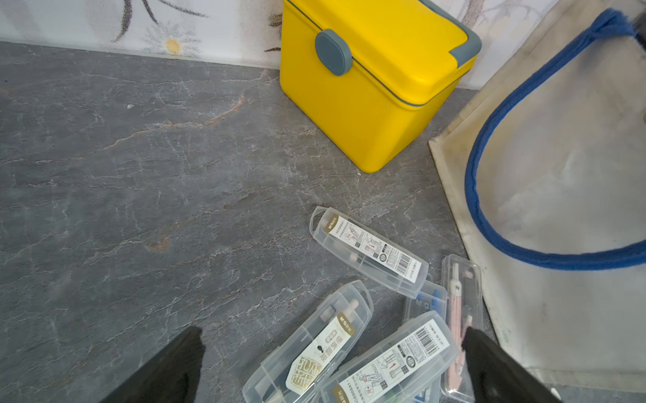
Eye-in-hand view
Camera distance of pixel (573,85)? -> 20.0cm
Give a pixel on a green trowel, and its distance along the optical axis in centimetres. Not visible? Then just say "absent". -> absent
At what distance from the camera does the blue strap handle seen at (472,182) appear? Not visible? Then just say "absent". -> 27.2cm
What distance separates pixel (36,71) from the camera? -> 31.6cm
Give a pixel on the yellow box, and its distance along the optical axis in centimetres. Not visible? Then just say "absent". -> (357,84), 27.4cm
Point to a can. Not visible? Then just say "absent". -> absent
